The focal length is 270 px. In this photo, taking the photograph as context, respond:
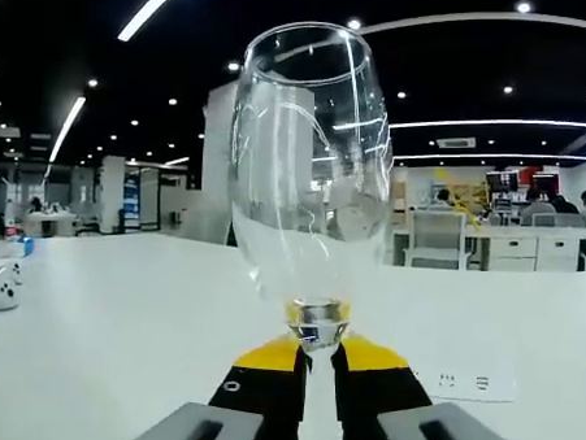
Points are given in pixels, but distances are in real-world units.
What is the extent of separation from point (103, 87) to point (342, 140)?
4687mm

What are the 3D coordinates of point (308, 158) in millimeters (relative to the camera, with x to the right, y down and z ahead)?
(4, -16, 70)

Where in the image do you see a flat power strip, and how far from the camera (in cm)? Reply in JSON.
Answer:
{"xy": [465, 380], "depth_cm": 22.0}

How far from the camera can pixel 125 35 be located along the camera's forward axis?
184.4cm

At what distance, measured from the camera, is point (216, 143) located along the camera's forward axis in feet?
9.139

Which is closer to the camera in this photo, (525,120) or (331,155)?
(331,155)

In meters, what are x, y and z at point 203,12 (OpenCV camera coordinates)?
(-0.930, -1.989, 2.009)

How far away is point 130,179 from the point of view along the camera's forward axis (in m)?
4.728

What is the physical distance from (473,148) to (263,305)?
5164 millimetres

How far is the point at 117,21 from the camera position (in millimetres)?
1787

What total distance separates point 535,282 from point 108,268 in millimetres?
1197

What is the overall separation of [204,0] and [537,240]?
11.036ft

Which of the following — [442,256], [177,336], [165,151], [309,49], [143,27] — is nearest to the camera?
[309,49]

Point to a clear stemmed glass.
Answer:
(311, 201)

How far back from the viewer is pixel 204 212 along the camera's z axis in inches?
99.23

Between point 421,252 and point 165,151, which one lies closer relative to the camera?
point 421,252

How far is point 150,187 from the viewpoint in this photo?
4.664m

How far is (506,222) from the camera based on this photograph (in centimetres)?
309.6

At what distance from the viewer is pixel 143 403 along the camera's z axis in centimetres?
19.8
